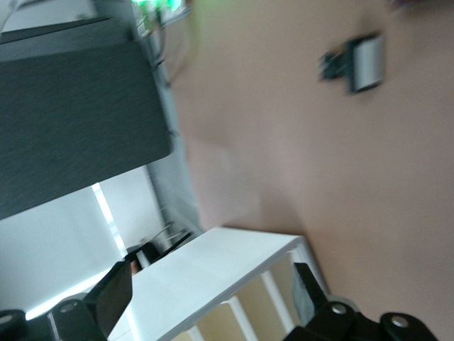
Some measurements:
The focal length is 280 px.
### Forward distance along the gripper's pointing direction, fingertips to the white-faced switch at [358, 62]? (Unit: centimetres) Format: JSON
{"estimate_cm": 10.1}

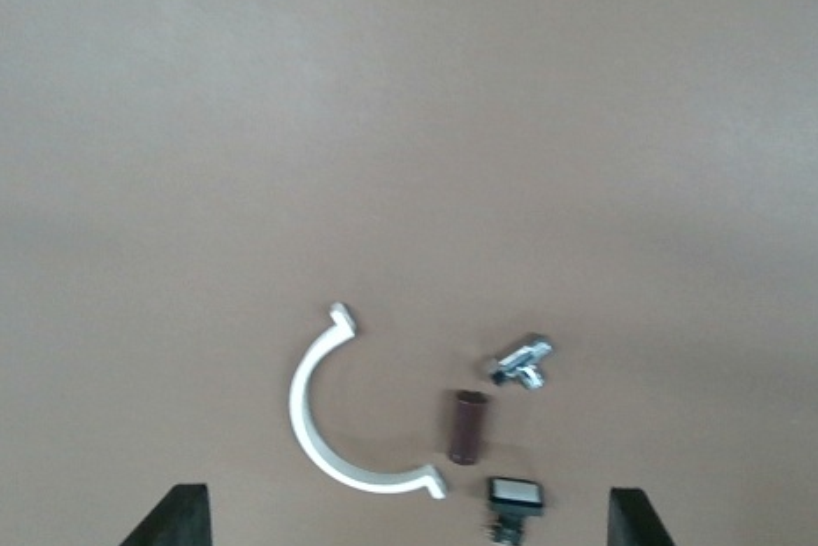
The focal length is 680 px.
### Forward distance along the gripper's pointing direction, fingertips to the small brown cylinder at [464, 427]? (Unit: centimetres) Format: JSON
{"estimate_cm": 43.2}

